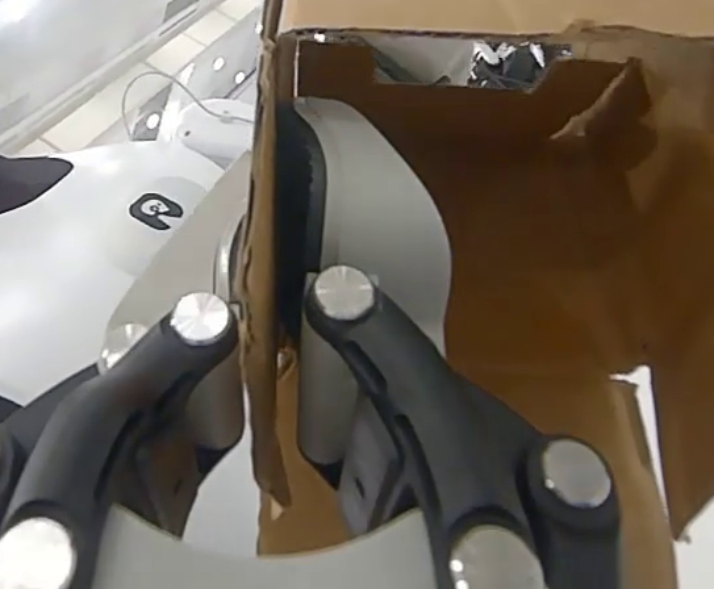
pixel x=53, y=121 z distance from camera ... 194.3 in
measured depth of pixel x=42, y=362 ... 13.1 in
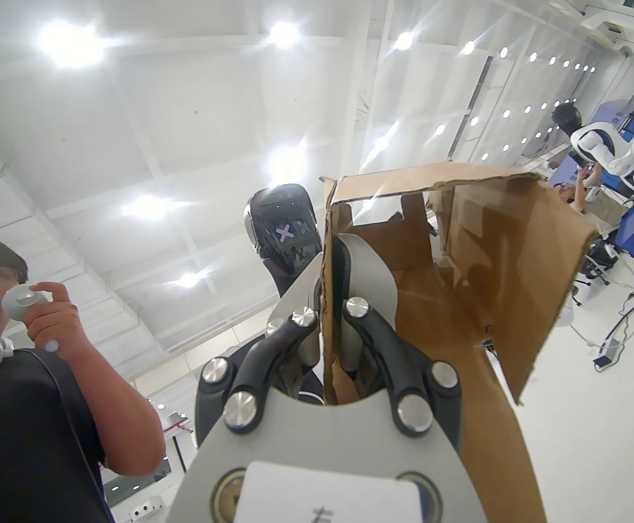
pixel x=252, y=426 z distance from camera ... 2.1 in
measured depth of pixel x=583, y=83 ... 222.8 in
